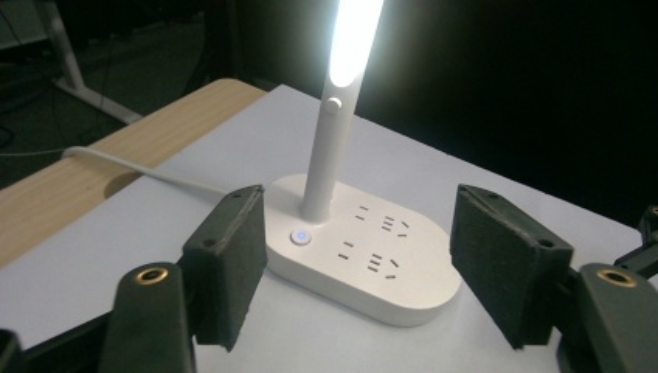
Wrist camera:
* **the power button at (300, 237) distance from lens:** 26.4 cm
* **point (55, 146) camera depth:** 130.6 cm
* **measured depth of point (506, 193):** 39.5 cm
